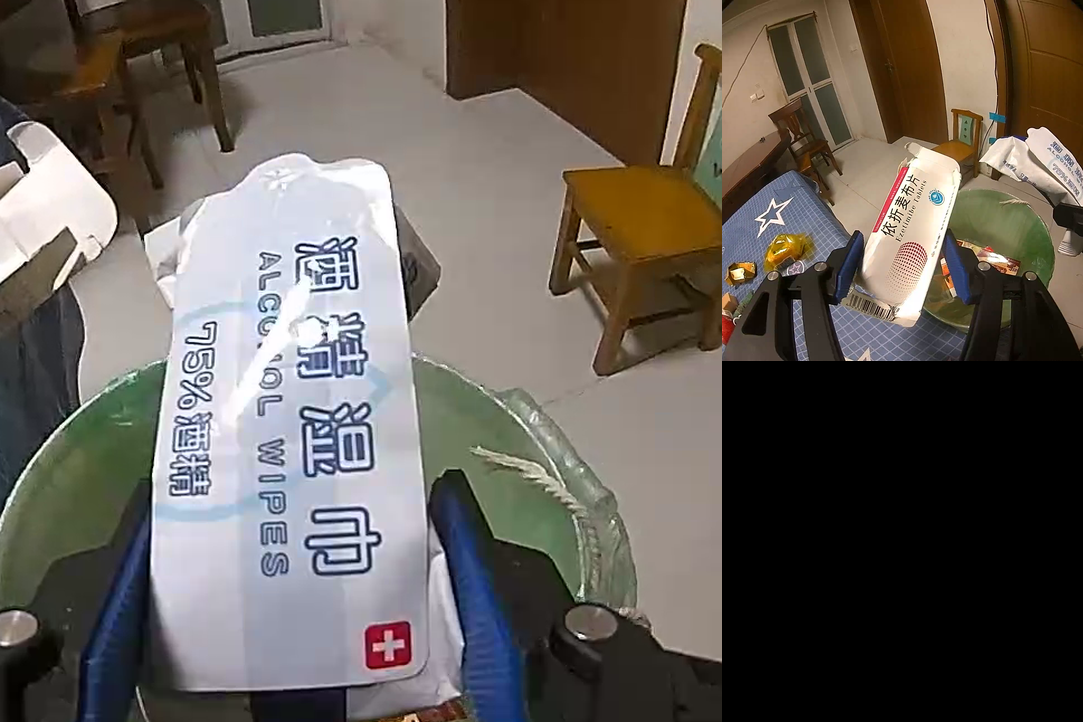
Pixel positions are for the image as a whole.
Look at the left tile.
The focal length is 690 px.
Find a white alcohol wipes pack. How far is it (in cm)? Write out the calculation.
Pixel: (287, 420)
Edges: (158, 427), (419, 418)
Span in pixels = √((419 − 158)² + (427 − 418)²) = 261 px
Physical span ≈ 4.0 cm
Depth = focal length × physical span / span in pixels = 690 × 4.0 / 261 = 10.6 cm
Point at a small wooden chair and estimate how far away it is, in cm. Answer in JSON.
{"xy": [667, 230], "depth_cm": 101.0}
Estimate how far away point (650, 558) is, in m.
0.889
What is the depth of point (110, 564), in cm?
9.1
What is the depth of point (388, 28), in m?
2.240
